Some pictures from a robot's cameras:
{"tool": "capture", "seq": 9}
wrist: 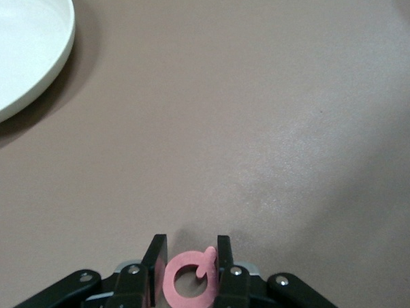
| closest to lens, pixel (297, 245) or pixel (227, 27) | pixel (297, 245) |
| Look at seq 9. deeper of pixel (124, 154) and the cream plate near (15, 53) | the cream plate near (15, 53) |
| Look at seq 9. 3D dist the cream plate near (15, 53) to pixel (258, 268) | 28 cm |
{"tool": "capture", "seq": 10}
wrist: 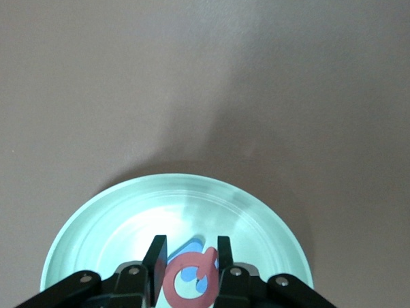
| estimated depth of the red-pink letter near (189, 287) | 21 cm |
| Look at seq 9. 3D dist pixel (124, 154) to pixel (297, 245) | 14 cm |
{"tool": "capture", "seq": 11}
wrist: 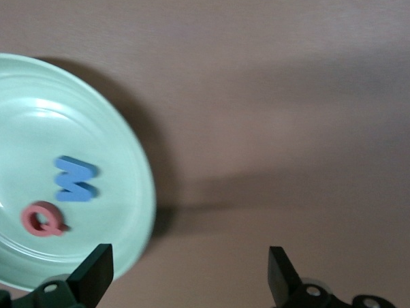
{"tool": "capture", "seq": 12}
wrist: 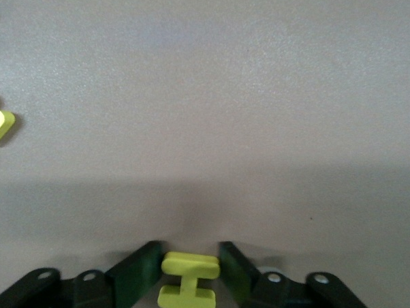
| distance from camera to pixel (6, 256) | 14 cm |
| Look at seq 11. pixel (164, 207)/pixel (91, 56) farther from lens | pixel (164, 207) |
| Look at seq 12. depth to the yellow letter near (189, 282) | 14 cm |
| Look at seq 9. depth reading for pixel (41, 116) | 22 cm |
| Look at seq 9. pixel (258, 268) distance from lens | 16 cm |
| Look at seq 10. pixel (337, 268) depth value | 21 cm |
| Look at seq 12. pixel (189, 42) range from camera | 14 cm |
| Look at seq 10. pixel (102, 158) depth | 21 cm |
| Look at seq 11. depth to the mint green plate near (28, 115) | 21 cm |
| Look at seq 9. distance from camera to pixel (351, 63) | 22 cm |
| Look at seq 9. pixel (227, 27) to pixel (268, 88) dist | 8 cm |
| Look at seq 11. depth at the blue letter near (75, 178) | 21 cm |
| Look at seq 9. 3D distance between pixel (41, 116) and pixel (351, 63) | 27 cm |
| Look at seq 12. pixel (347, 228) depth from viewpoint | 14 cm |
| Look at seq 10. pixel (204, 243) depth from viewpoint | 21 cm |
